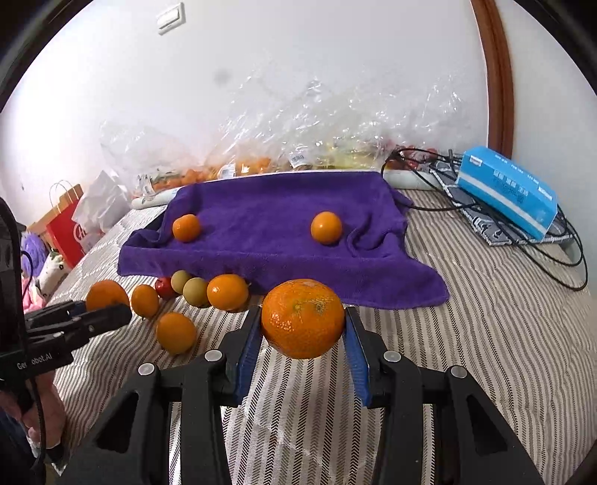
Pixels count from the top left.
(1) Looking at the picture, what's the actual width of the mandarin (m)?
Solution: 0.041m
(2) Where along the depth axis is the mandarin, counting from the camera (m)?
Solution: 0.100m
